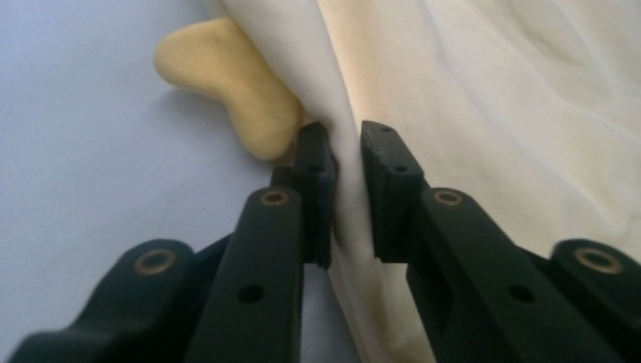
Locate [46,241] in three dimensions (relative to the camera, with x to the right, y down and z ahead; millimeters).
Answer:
(-75, 16, 89)

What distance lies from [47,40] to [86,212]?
0.201ft

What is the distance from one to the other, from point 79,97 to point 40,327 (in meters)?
0.067

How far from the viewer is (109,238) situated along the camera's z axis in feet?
0.304

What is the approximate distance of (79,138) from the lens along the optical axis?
10.0 centimetres

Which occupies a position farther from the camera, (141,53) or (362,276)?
(141,53)

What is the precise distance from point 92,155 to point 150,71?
0.111ft

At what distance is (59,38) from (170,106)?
0.043m

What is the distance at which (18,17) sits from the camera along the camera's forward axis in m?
0.107

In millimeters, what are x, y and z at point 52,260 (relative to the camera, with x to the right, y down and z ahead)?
(-73, 21, 88)

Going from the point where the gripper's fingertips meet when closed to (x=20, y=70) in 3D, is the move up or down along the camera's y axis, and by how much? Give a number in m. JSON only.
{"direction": "up", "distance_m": 0.030}

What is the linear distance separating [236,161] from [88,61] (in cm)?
6.1

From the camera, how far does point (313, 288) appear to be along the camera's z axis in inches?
3.73

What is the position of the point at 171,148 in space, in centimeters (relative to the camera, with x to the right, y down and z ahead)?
(-4.8, -1.1, 10.5)

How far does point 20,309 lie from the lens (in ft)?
0.273

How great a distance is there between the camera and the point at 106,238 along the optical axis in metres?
0.093

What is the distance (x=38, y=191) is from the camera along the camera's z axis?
0.093 m

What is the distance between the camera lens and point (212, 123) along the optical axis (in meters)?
0.104

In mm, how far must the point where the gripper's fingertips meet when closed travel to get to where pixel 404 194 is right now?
33

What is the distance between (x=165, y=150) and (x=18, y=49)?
57mm

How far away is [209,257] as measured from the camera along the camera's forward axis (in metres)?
0.066

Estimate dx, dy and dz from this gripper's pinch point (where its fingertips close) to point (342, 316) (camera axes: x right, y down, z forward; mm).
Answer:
(2, 43, -14)
